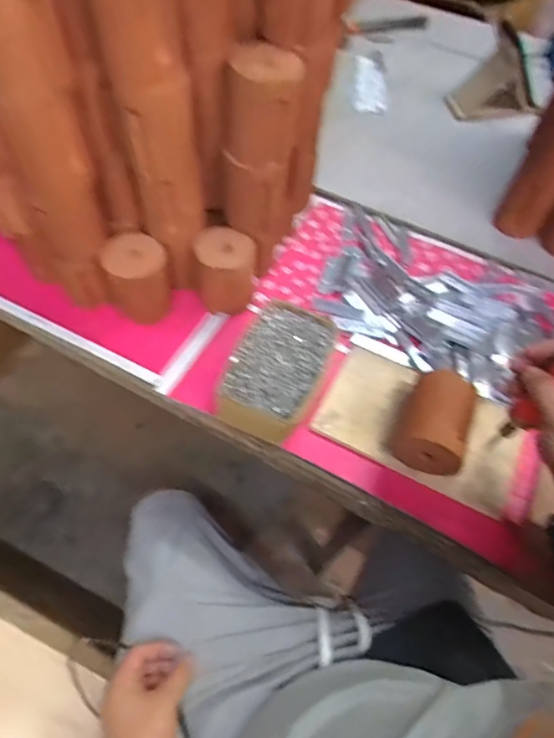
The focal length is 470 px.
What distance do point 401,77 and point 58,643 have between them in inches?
49.81

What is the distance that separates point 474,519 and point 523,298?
34.7cm

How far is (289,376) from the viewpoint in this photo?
0.583 metres

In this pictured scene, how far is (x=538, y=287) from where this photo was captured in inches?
28.26

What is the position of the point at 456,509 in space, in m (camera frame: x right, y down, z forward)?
(0.213, 0.167, 0.560)

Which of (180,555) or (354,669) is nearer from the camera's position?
(354,669)

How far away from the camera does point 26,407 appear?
1.277 meters

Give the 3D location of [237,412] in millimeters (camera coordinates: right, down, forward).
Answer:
(-48, 53, 568)

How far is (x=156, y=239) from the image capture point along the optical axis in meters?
0.619

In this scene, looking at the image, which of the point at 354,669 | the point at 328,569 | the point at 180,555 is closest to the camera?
the point at 354,669

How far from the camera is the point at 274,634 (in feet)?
1.828

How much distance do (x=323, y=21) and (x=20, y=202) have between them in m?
0.389

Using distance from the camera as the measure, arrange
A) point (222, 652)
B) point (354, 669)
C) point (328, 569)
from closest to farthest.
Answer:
point (354, 669), point (222, 652), point (328, 569)

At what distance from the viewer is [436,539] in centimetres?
53.6

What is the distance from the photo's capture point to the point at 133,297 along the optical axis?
61.2 centimetres

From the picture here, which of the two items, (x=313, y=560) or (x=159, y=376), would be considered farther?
(x=313, y=560)

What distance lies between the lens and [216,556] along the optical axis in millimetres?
659

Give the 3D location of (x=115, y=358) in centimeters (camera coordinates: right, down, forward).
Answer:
(-21.6, -1.4, 63.4)

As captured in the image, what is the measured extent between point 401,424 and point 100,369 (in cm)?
39.7

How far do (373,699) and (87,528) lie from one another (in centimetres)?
96.6

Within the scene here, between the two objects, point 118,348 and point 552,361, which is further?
point 118,348

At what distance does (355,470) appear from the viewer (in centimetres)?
58.5

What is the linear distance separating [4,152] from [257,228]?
29.4 centimetres
